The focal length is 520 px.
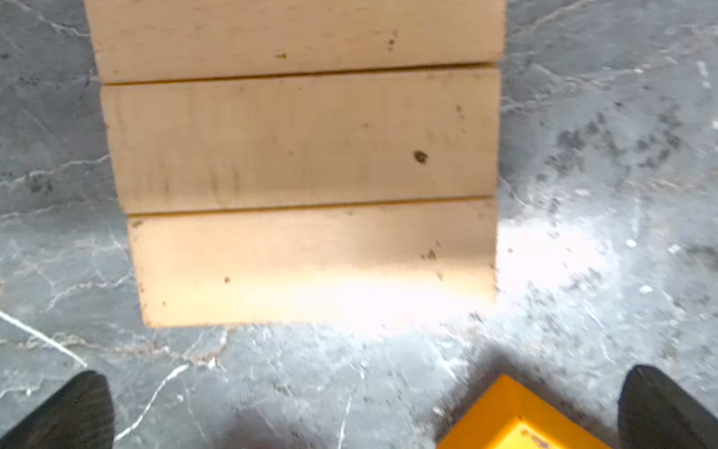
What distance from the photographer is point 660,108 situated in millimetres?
113

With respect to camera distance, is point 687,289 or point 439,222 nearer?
point 439,222

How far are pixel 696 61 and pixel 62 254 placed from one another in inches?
5.84

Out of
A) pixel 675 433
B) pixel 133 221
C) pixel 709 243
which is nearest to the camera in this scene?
pixel 675 433

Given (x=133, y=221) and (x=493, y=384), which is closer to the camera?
(x=133, y=221)

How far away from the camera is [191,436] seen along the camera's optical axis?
15.1 centimetres

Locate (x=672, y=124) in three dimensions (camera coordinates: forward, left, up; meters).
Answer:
(0.115, -0.070, 0.021)

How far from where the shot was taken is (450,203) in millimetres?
107

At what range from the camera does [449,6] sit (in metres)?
0.09

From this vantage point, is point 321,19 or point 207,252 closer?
point 321,19

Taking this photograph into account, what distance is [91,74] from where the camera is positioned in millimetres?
107

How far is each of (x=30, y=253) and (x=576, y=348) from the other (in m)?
0.13

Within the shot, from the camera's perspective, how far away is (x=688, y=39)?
0.11 metres

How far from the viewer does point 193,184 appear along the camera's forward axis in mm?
104

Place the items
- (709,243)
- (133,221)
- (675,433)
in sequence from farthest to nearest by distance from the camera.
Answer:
1. (709,243)
2. (133,221)
3. (675,433)

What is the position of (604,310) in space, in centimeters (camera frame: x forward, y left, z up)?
(13.7, -6.1, -1.9)

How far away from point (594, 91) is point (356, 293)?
0.07 m

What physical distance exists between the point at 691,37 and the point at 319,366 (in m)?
0.11

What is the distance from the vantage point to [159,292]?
4.52 inches

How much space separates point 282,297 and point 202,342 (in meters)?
0.03

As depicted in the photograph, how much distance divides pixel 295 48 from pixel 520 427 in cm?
9.7

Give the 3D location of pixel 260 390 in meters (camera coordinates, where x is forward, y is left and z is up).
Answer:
(0.145, 0.025, -0.038)

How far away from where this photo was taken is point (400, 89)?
3.75 inches
